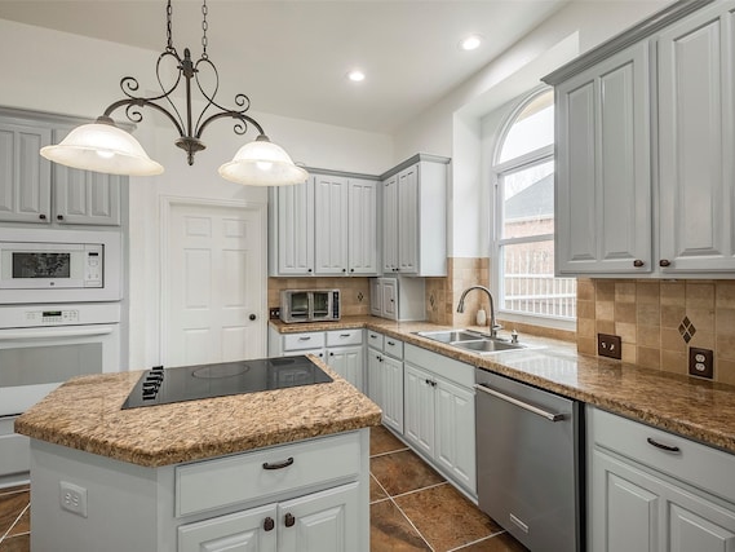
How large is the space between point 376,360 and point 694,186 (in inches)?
96.6

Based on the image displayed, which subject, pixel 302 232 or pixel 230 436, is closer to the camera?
pixel 230 436

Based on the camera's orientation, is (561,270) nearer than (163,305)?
Yes

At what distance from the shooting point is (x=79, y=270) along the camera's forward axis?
258 cm

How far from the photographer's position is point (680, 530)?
1.23m

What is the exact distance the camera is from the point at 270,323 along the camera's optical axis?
363 centimetres

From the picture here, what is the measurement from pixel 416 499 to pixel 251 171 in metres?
2.11

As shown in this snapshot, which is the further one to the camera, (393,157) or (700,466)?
(393,157)

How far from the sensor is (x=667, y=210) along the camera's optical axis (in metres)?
1.52

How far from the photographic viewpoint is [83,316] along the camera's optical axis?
2596 mm

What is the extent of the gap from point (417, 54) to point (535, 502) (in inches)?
114

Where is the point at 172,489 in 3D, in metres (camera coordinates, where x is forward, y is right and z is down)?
(1.06, -0.56, 0.61)

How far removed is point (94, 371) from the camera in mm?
2643

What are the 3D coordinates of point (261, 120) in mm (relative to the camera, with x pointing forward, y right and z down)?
(3683, -1052, -1538)

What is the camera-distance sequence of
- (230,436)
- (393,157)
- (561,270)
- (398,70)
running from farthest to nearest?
(393,157), (398,70), (561,270), (230,436)

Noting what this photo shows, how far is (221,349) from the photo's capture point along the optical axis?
360 centimetres

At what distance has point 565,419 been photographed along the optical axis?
157cm

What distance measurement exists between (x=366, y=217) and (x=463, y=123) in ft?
4.11

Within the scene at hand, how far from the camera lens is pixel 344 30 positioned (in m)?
2.47

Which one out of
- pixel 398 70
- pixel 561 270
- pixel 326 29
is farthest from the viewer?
pixel 398 70

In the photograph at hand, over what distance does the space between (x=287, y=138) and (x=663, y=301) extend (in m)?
3.37

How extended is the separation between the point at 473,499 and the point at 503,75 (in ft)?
9.37

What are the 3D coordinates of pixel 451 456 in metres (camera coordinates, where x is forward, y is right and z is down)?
(2.36, 0.53, 1.15)
